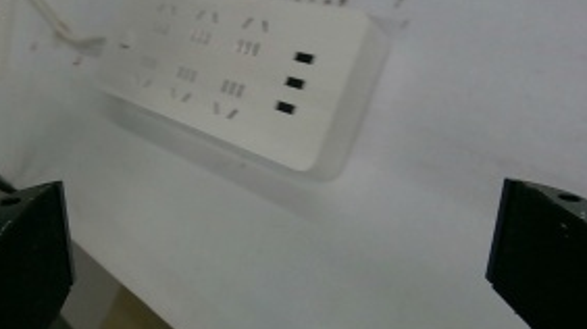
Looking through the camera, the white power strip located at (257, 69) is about 259 millimeters away.
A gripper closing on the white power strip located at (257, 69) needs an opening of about 83 millimeters.
